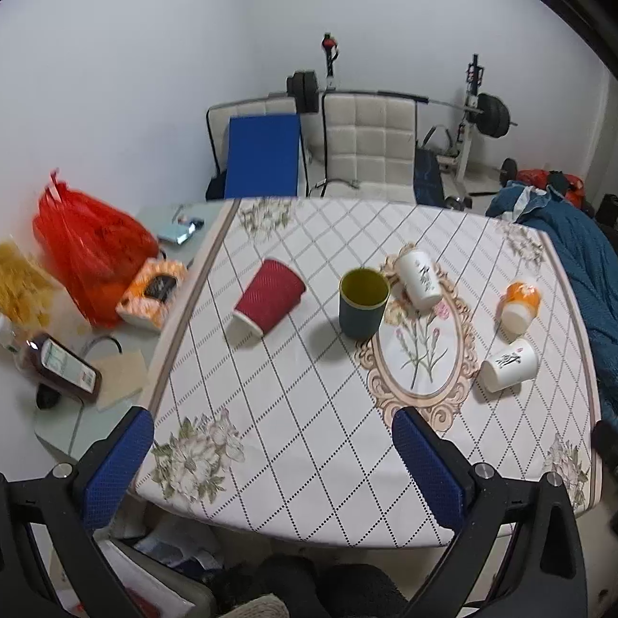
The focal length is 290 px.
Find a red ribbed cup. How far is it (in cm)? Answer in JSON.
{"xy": [268, 297], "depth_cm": 44.9}
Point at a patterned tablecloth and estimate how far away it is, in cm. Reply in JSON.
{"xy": [298, 428], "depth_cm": 39.9}
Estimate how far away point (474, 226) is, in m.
0.55
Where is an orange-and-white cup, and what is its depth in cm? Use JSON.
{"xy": [520, 300], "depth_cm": 36.6}
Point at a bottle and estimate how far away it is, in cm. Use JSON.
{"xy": [60, 369], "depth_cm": 38.4}
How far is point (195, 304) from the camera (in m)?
0.55
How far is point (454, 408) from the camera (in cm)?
36.6
